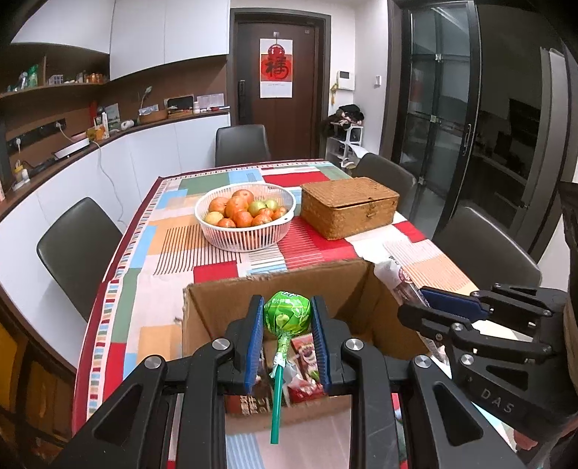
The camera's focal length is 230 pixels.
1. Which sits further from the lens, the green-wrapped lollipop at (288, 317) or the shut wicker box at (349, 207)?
The shut wicker box.
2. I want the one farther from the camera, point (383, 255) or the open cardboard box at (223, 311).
Point (383, 255).
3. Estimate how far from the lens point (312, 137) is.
About 238.3cm.
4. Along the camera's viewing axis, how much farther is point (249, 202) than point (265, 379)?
About 37.4cm.
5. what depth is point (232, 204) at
About 57.5cm.
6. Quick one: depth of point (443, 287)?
About 42.6cm.
